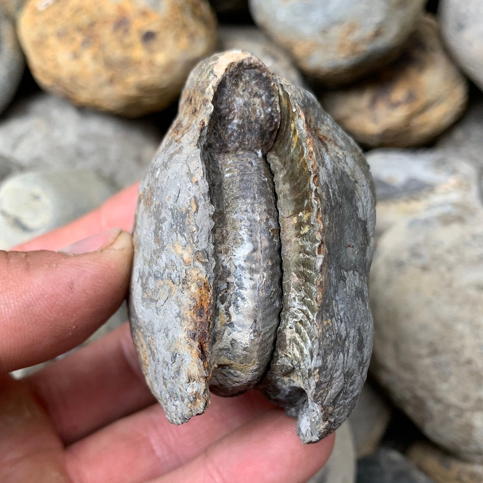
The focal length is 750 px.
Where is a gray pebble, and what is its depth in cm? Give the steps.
Pixel: (260, 50)
Endpoints: (220, 27), (304, 81)
Size in the image = sqrt((304 - 220)^2 + (81 - 27)^2) = 100 px
True size ≈ 3.2 cm
Distance from the camera = focal length * true size / size in the image = 750 * 3.2 / 100 = 24.0 cm
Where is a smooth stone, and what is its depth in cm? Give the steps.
Pixel: (403, 96)
Endpoints: (345, 129), (454, 65)
Size in the image = sqrt((454 - 345)^2 + (129 - 65)^2) = 126 px
True size ≈ 3.9 cm
Distance from the camera = focal length * true size / size in the image = 750 * 3.9 / 126 = 23.2 cm
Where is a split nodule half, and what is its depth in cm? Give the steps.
Pixel: (254, 251)
Endpoints: (242, 54), (303, 440)
Size in the image = sqrt((303 - 242)^2 + (440 - 54)^2) = 391 px
True size ≈ 7.6 cm
Distance from the camera = focal length * true size / size in the image = 750 * 7.6 / 391 = 14.6 cm
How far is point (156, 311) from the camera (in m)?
0.148
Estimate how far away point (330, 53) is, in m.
0.215
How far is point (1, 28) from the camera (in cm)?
23.2
